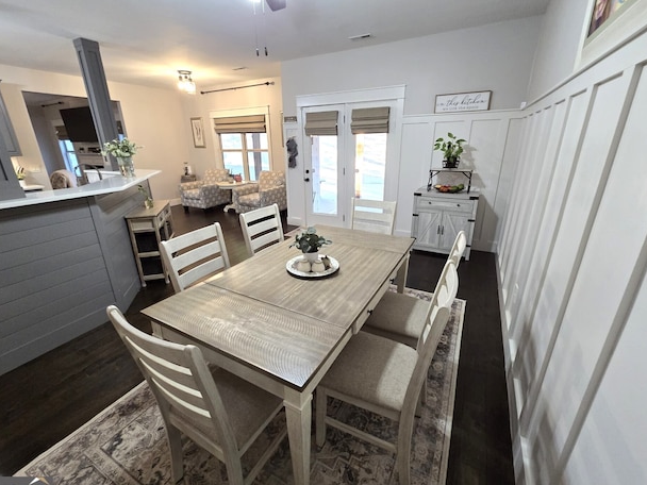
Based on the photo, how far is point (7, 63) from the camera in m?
4.14

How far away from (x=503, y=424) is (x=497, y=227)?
108 inches

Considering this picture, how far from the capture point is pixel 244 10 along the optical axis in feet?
8.51

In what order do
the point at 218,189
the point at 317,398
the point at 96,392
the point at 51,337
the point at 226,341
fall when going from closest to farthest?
the point at 226,341 < the point at 317,398 < the point at 96,392 < the point at 51,337 < the point at 218,189

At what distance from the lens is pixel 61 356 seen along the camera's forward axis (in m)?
2.03

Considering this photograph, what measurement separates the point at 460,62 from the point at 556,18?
1135mm

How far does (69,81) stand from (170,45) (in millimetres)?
3079

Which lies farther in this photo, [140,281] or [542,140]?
[140,281]

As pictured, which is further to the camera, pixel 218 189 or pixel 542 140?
pixel 218 189

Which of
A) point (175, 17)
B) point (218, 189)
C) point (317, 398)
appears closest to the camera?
point (317, 398)

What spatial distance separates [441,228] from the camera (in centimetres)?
360

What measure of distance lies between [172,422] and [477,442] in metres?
1.47

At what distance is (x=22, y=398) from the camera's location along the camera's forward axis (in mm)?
1695

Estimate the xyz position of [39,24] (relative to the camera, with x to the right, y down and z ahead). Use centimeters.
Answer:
(-283, -217, 281)

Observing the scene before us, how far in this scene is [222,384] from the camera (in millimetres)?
1225

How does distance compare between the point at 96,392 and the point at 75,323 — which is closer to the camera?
the point at 96,392

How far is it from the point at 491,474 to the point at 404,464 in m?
0.46

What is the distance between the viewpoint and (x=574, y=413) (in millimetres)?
908

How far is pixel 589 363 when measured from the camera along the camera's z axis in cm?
87

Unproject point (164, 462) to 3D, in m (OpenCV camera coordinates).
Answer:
(-0.77, 1.07, 1.35)

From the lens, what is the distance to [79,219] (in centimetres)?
218

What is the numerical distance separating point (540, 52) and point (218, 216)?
5412 millimetres

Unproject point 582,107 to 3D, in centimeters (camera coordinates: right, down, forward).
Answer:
(117, -61, 133)
